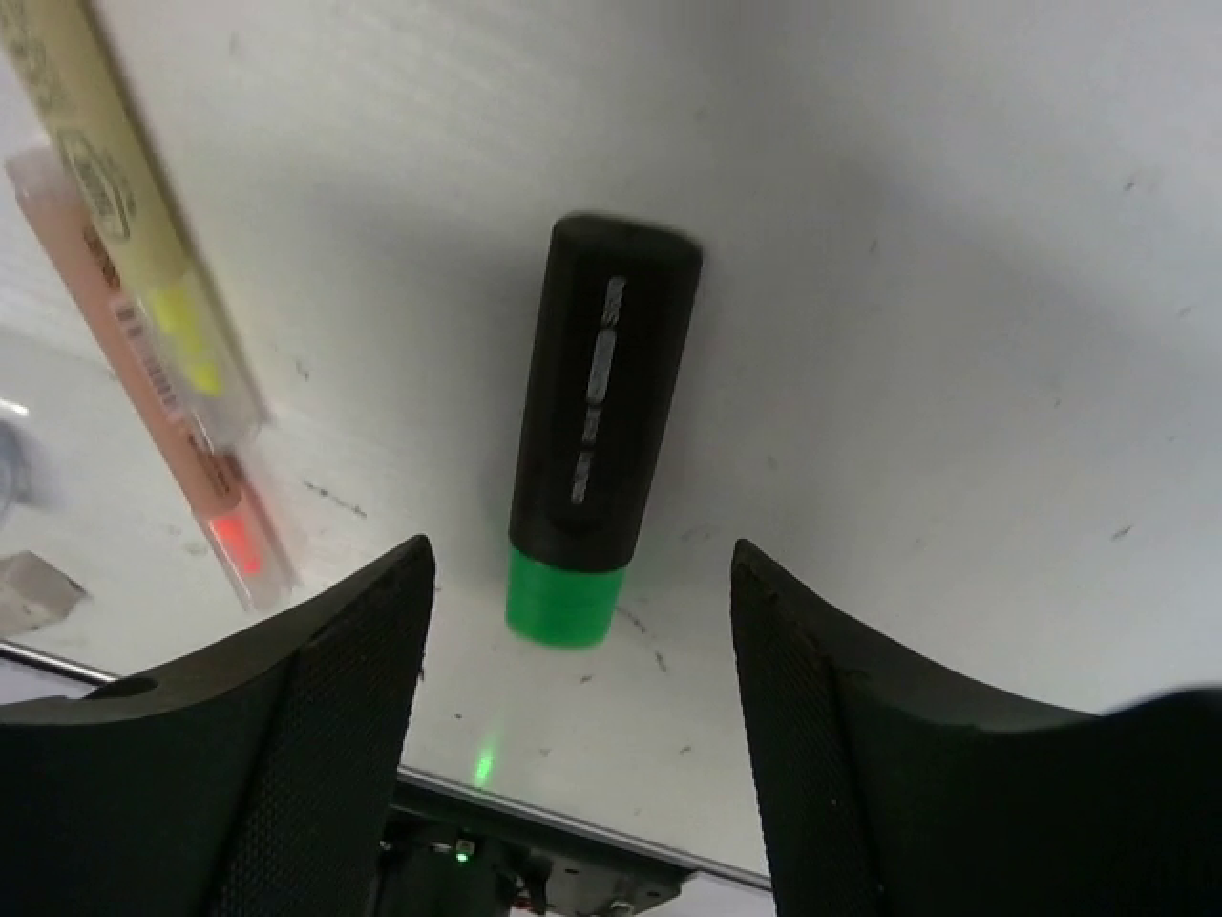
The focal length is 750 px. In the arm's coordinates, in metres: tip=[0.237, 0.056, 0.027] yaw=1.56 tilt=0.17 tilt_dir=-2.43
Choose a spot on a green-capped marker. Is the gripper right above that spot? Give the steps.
Green-capped marker: pixel (596, 430)
Spot straight below the gripper: (583, 537)
Offset right in the picture: about 0.003 m
Offset up in the picture: about 0.028 m
Picture right, in the arm's axes = (cos(yaw), sin(yaw)) = (cos(1.56), sin(1.56)) = (0.011, 1.000)
Picture up, in the arm's axes = (-sin(yaw), cos(yaw)) = (-1.000, 0.011)
Move = offset right * picture right + offset up * picture up = 0.003 * (0.011, 1.000) + 0.028 * (-1.000, 0.011) = (-0.028, 0.003) m
Target = tip + move = (0.237, 0.056) + (-0.028, 0.003) = (0.209, 0.059) m
Length of the move = sqrt((-0.028)^2 + 0.003^2) = 0.028 m
Lined up (within 0.02 m)? 0.028 >= 0.02, so no
